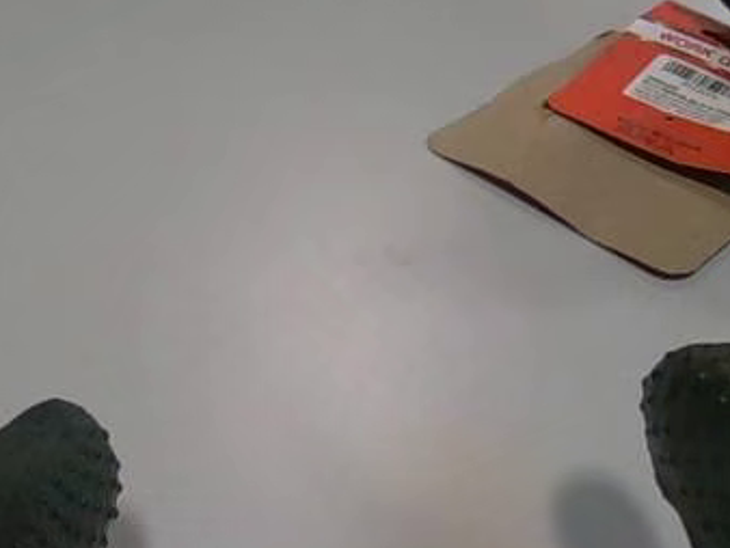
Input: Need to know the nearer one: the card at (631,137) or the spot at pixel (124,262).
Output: Looks like the spot at pixel (124,262).
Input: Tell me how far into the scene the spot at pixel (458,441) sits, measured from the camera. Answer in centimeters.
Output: The camera is 14 cm from the spot at pixel (458,441).
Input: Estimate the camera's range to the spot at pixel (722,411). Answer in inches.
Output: It's 3 in away.
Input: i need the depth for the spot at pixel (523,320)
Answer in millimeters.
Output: That's 164 mm.
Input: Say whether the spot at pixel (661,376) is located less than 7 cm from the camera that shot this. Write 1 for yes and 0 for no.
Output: 0
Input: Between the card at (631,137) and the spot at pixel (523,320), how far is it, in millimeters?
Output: Roughly 66 mm in a straight line.
